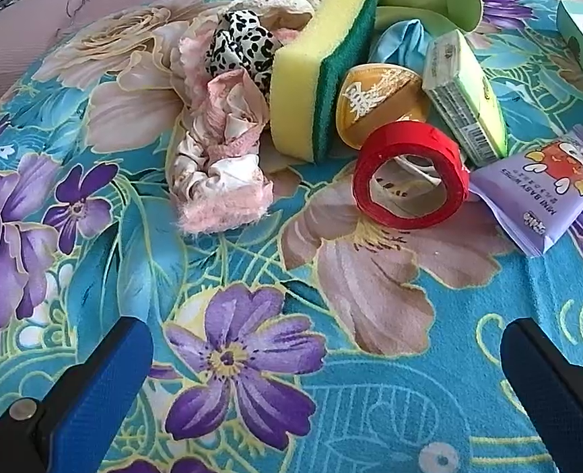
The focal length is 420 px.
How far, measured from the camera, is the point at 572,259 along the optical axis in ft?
0.548

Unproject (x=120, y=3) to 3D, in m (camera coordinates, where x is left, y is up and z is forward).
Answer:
(0.285, 0.365, 0.547)

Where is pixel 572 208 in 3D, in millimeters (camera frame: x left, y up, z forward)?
(-130, 11, 160)

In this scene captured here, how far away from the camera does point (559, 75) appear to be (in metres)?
0.248

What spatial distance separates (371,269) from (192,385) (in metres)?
0.096

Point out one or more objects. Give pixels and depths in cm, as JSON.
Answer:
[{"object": "purple wipes pack", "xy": [555, 188], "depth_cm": 16.9}, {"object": "pink fluffy cloth", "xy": [222, 144], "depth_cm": 21.4}, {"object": "orange packet", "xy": [380, 101], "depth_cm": 19.6}, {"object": "yellow-green sponge", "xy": [320, 77], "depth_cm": 17.9}, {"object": "black-and-white spotted fabric", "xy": [242, 47], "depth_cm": 23.9}, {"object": "red tape roll", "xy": [410, 175], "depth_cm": 21.7}]

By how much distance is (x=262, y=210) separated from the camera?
19.1cm

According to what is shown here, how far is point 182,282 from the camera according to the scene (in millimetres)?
198

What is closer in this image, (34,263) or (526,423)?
(526,423)

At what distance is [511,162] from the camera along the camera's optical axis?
194 mm

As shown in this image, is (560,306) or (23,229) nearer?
(560,306)

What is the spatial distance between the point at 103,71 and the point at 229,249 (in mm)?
260

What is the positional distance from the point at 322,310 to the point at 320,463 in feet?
0.216

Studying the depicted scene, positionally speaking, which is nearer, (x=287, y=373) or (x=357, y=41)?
(x=287, y=373)

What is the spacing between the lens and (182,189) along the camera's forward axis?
0.203m

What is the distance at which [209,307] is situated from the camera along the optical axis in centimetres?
18.8

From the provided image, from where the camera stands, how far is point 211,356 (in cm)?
17.3

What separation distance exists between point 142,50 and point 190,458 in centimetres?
36.6
